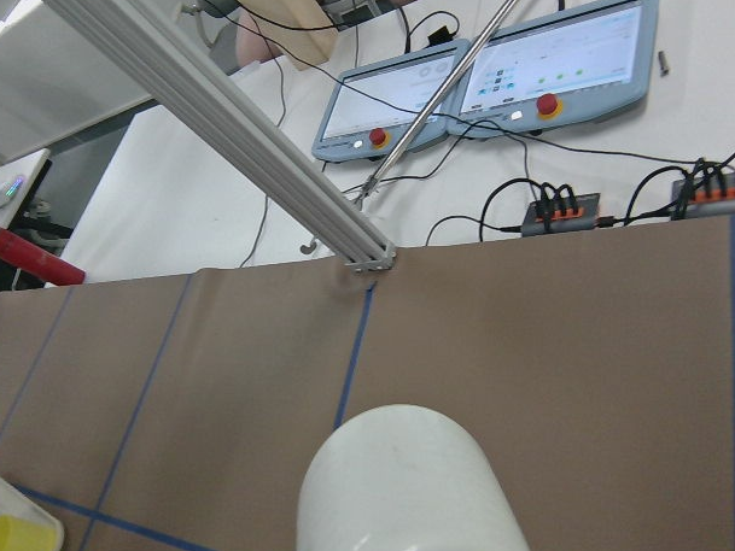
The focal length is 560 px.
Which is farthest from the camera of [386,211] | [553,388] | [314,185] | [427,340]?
[386,211]

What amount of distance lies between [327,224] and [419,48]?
0.609 m

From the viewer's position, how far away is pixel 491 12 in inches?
40.59

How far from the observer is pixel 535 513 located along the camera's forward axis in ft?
1.626

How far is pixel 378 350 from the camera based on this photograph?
0.671m

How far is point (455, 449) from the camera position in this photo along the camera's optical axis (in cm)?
17.0

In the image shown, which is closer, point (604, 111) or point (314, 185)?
point (314, 185)

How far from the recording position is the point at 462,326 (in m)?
0.626

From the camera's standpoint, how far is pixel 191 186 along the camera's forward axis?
1.340m

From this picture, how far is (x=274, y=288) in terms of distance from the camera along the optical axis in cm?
82.6

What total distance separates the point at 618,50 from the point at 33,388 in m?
1.154

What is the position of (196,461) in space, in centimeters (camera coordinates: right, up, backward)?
(-22.7, -24.7, -74.1)

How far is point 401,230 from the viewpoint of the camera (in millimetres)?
895

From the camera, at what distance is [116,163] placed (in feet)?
5.360

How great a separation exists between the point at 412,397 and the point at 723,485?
29.5cm

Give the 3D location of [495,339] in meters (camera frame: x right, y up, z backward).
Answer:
(0.137, -0.069, -0.598)

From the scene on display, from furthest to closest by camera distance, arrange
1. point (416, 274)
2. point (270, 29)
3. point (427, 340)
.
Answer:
point (270, 29) → point (416, 274) → point (427, 340)

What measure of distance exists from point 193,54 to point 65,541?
71.3 centimetres

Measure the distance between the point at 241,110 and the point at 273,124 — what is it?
3.6cm

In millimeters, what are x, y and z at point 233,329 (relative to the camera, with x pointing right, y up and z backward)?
(-199, -81, -829)

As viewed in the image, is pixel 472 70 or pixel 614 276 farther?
pixel 472 70

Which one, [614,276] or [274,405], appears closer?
[614,276]

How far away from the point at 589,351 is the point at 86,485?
0.743 meters
